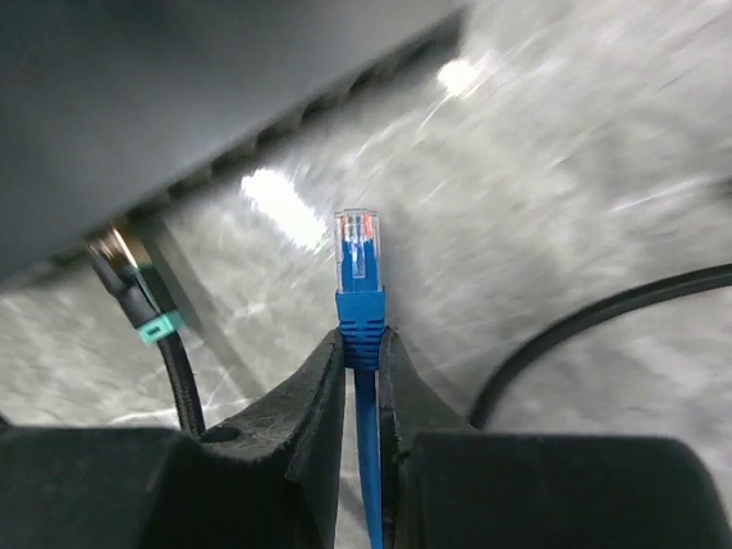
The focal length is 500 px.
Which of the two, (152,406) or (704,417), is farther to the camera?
(152,406)

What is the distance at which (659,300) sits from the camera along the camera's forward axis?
14.3 centimetres

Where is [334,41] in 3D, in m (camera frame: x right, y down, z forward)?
(-0.007, -0.055, 0.120)

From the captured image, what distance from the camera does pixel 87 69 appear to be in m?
0.129

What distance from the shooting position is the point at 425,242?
0.150 meters

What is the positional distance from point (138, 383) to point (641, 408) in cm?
16.3

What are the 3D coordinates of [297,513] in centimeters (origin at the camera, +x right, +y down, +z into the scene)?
(-0.9, 3.2, 6.8)

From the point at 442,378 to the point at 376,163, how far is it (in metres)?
0.069

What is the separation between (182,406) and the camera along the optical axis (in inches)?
5.75

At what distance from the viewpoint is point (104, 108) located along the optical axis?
13.1 centimetres

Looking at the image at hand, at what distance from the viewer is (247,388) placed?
0.546ft

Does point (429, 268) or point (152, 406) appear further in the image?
point (152, 406)

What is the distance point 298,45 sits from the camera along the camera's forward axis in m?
0.121

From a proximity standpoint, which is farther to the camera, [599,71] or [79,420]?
[79,420]

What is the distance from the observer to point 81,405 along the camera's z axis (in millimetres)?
177

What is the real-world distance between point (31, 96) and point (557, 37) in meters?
0.140

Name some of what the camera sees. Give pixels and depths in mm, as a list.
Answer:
- blue plug (356, 251): 130 mm

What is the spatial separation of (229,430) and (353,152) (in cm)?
9.4
